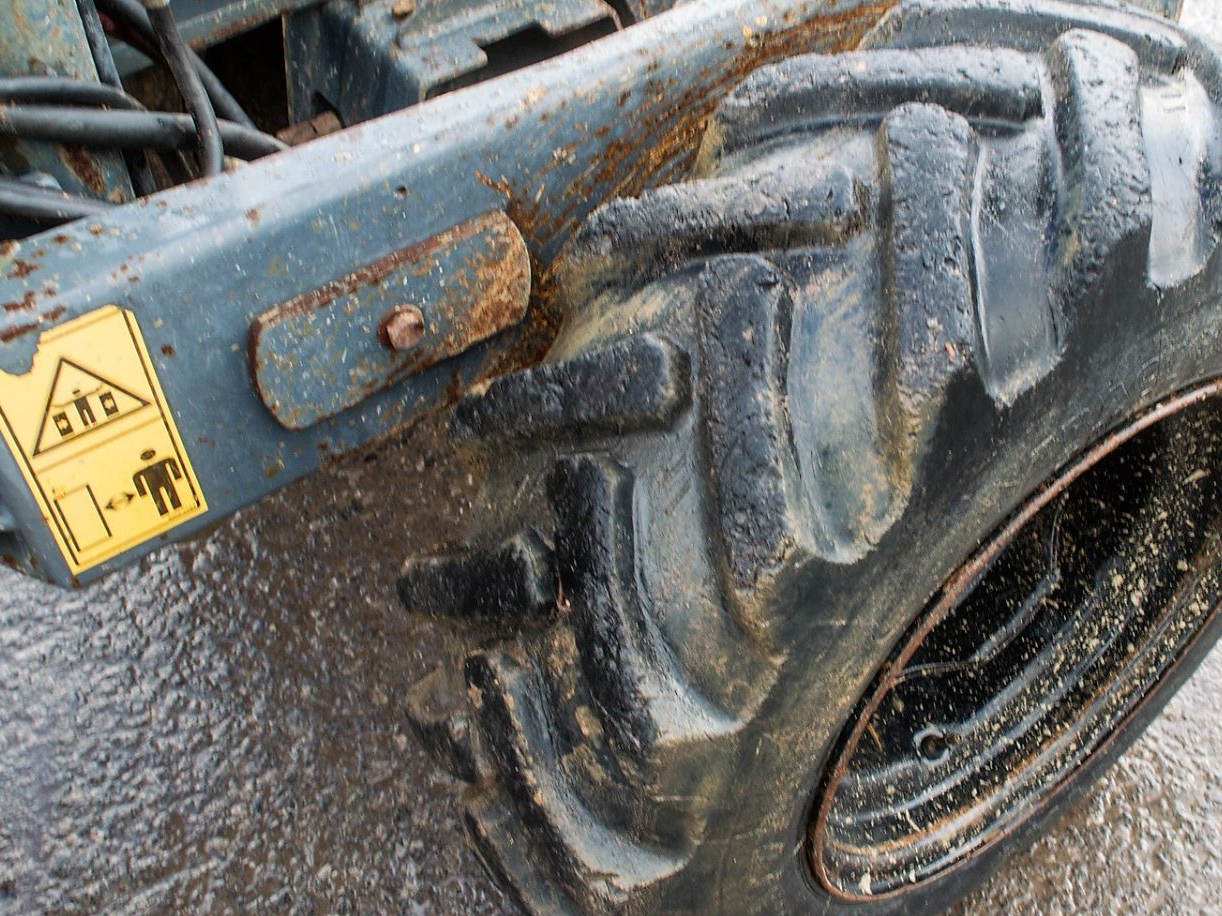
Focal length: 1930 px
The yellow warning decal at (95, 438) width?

3.7 inches

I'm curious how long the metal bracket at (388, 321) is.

7.5 inches

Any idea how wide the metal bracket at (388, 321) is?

2.9 inches

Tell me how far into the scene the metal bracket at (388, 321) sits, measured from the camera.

47.8 inches

